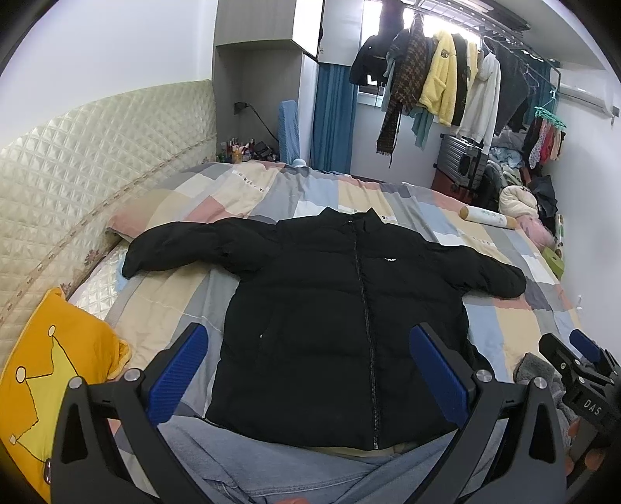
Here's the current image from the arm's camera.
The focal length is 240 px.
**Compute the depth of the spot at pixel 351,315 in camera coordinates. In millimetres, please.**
The camera is 469 mm from the spot at pixel 351,315.

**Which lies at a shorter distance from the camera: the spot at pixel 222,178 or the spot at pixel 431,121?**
The spot at pixel 222,178 is closer.

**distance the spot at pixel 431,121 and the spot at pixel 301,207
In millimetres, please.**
Best guess: 1496 mm.

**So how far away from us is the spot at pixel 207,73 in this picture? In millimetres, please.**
971 mm from the camera.

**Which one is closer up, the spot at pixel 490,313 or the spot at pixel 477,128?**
Looks like the spot at pixel 490,313.

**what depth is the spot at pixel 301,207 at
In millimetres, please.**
About 874 mm from the camera.

